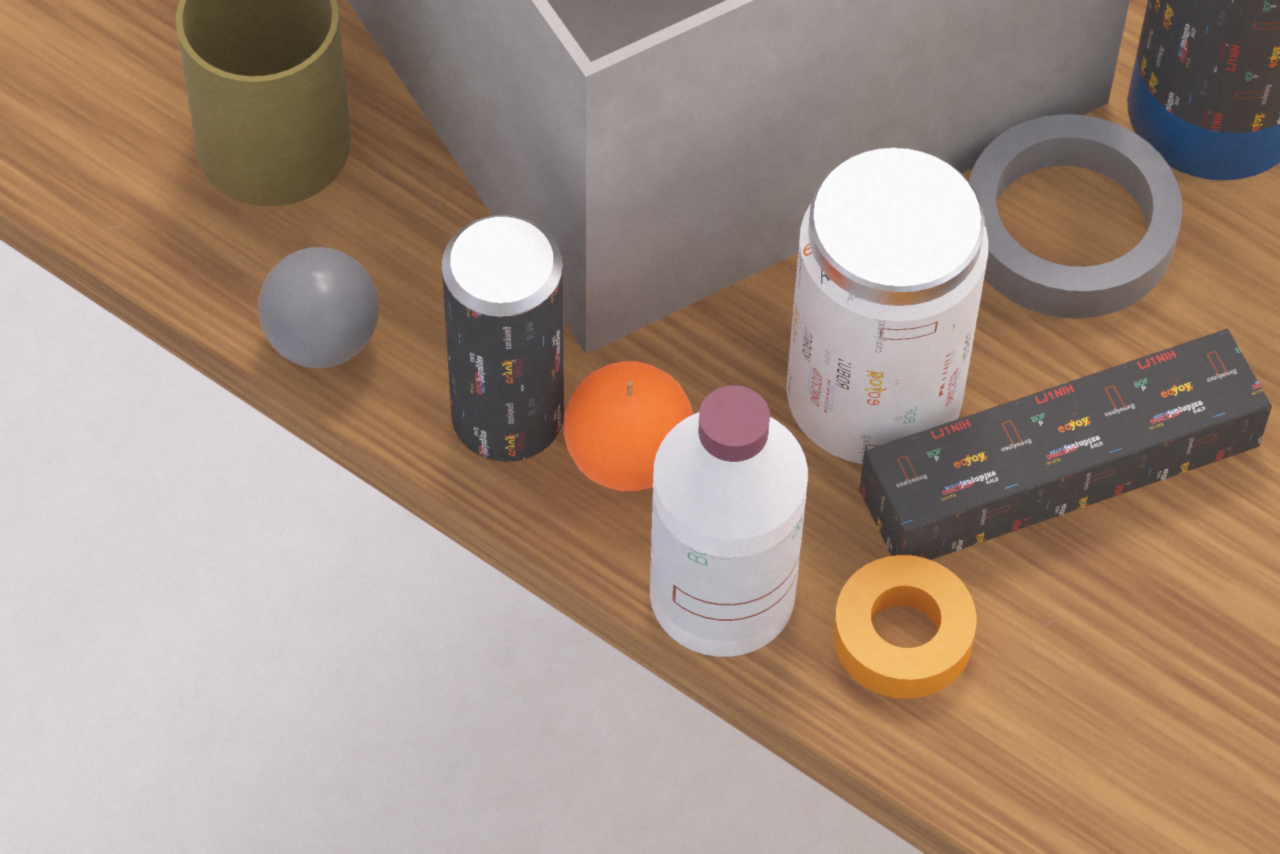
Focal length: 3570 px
The straight-line distance between the surface at 730,483 and the can seen at 504,337 is 13 centimeters.
The surface at 833,588 is at a depth of 164 centimeters.
Between the bottle seen at 727,525 and the surface at 407,718, the more distant from the lens is the surface at 407,718.
For the surface at 216,214 versus the surface at 60,515, the deeper object is the surface at 60,515.
The distance from the camera to the surface at 195,575 exceeds that to the surface at 199,110 by 96 centimeters.
The real-world distance between the bottle seen at 727,525 and the surface at 60,515 is approximately 125 centimeters.
